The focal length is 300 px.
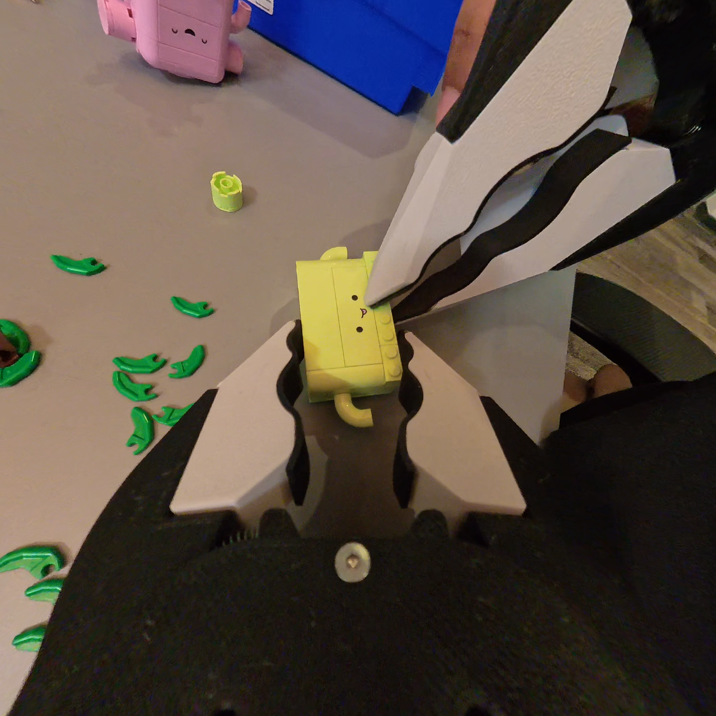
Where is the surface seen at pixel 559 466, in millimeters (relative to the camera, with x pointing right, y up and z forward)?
(113, -61, 169)

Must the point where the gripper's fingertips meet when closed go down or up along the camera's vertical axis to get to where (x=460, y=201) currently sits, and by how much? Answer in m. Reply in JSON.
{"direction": "up", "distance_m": 0.034}

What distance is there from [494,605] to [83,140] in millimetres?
254

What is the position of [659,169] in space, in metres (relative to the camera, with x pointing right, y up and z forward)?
(0.091, 0.057, 0.091)

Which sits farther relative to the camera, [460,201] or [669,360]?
[669,360]

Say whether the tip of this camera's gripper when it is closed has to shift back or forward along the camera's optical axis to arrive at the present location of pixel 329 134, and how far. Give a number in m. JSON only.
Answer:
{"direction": "forward", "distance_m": 0.070}

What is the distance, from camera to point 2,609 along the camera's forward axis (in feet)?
0.321

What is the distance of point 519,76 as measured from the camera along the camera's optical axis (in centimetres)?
7.3

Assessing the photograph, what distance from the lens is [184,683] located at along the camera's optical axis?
0.038 meters

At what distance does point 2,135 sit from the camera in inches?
5.80

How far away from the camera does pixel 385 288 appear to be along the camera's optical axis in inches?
4.70

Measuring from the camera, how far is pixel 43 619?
0.100 metres

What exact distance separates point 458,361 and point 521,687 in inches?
6.46

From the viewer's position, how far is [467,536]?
6.6 cm

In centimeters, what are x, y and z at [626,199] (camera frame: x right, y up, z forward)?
(8.6, 5.1, 9.7)

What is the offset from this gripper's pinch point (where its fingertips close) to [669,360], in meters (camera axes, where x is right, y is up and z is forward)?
(0.308, -0.016, 0.145)

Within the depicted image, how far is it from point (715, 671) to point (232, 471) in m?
0.173

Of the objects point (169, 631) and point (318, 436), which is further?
point (318, 436)

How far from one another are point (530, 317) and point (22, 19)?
14.36 inches

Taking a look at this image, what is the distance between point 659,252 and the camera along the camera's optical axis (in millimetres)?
1731

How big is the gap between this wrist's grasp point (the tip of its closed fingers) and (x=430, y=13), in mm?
216

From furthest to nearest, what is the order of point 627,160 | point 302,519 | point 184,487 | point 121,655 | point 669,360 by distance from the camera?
point 669,360
point 302,519
point 627,160
point 184,487
point 121,655

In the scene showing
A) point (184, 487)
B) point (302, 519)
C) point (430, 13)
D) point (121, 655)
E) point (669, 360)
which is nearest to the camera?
point (121, 655)

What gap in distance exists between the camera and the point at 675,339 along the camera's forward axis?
0.312 m

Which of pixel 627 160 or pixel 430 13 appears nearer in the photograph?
pixel 627 160

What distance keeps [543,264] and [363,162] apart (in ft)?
0.562

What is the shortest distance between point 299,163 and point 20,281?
163 millimetres
